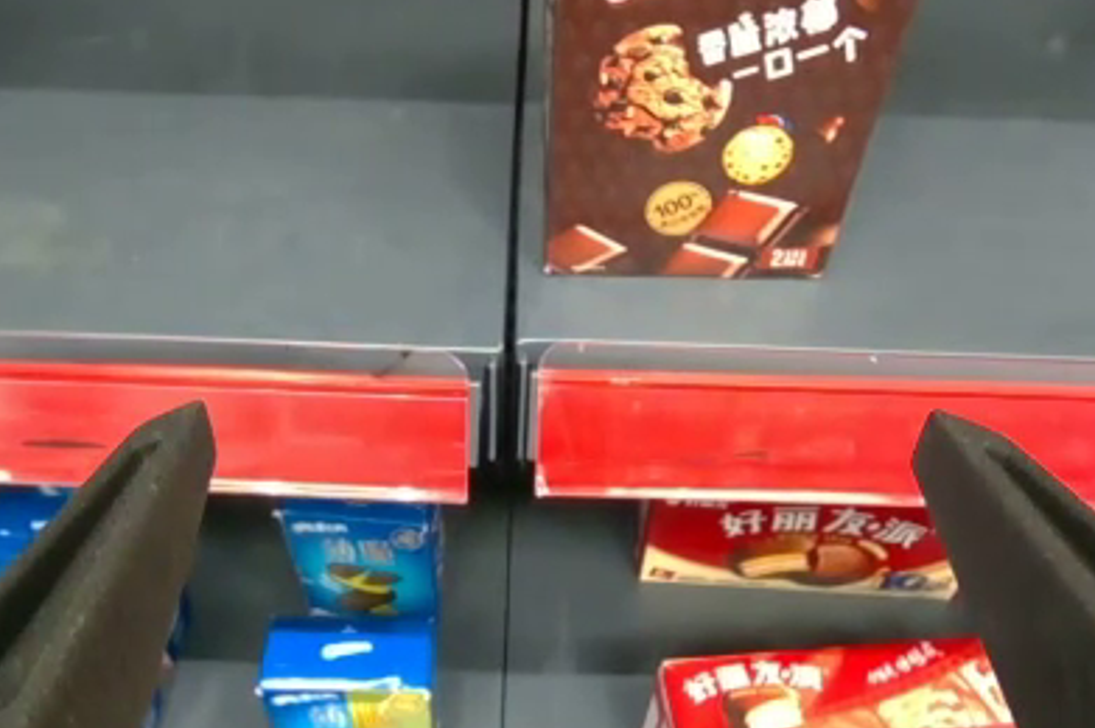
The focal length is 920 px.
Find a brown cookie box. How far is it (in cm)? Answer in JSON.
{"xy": [737, 116], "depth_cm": 26.6}
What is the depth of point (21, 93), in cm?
36.8
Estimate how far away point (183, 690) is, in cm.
61.3
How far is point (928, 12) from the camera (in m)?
0.42
